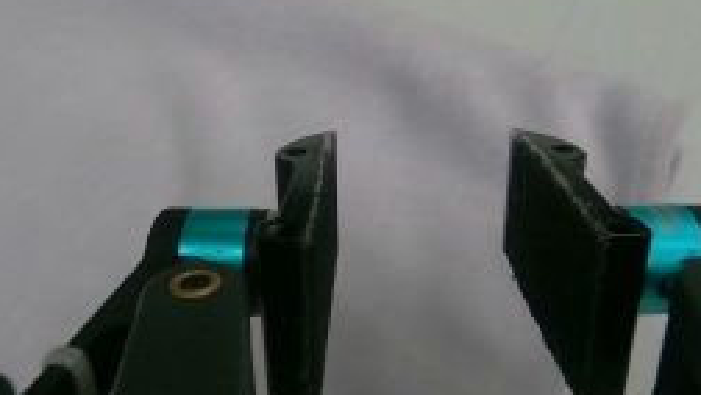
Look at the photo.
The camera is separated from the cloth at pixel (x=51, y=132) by 184mm.
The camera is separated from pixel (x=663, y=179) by 161mm.
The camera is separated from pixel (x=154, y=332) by 63mm.
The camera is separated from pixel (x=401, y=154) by 170mm.
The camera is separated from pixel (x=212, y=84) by 191mm.
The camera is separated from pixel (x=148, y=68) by 197mm.
